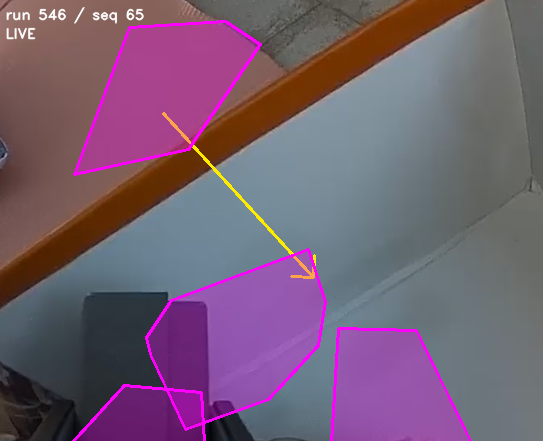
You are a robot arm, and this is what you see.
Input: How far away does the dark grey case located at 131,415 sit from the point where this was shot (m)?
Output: 0.126 m.
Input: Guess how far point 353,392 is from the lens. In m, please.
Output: 0.232 m.
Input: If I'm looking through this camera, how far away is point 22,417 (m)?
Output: 0.178 m.
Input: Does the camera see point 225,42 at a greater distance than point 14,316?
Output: Yes.
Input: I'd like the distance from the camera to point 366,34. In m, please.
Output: 0.169 m.
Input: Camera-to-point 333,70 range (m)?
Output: 0.172 m.
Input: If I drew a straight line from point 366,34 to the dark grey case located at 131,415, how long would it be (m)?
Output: 0.122 m.
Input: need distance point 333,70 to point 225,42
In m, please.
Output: 0.271 m.
